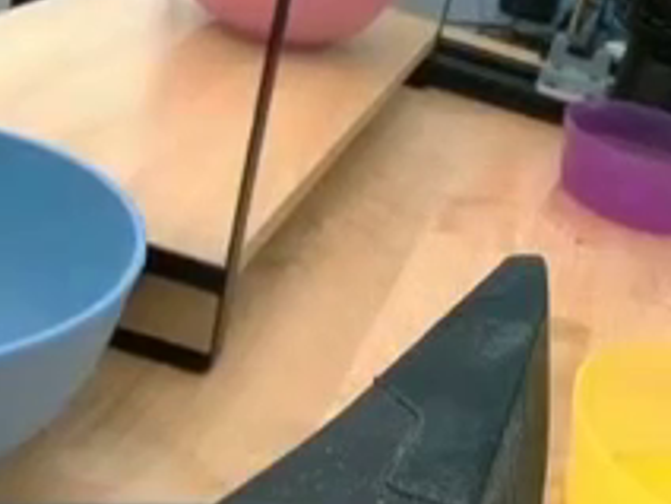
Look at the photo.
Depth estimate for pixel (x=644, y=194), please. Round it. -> Around 59 centimeters
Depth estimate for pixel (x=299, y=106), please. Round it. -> Around 54 centimeters
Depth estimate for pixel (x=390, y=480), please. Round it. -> Around 6 centimeters
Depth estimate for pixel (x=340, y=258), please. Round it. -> Around 50 centimeters
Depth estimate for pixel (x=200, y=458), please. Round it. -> Around 35 centimeters
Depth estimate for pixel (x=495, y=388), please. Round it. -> Around 8 centimeters
